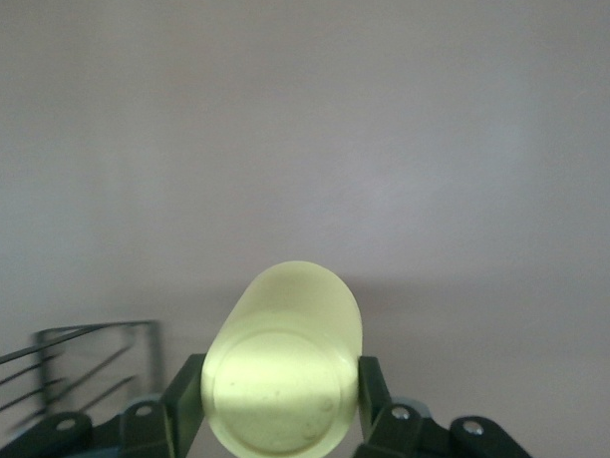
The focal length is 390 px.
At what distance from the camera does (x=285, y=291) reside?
0.167 m

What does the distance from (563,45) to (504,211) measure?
160 millimetres

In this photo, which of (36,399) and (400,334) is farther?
(36,399)

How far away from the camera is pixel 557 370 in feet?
1.122

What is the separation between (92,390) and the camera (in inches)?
15.71

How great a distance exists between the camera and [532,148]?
0.349 metres

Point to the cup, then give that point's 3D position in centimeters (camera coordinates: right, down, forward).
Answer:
[289, 371], at (-0.5, 4.8, 12.8)

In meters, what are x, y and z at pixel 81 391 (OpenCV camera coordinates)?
(-0.233, 0.169, 0.400)

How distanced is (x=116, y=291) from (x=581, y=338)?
0.450m

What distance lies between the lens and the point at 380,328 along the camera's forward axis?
364mm

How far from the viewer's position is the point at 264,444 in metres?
0.130

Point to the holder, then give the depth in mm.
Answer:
[89, 357], 400 mm

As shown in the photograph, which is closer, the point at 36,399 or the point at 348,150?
the point at 348,150

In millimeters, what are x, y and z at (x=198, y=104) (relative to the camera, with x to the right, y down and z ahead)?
(-107, -126, 391)

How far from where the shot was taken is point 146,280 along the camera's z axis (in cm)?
39.5

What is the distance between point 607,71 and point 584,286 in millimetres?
195

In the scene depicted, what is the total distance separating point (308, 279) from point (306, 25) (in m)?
0.294

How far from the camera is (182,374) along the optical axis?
13.8 centimetres
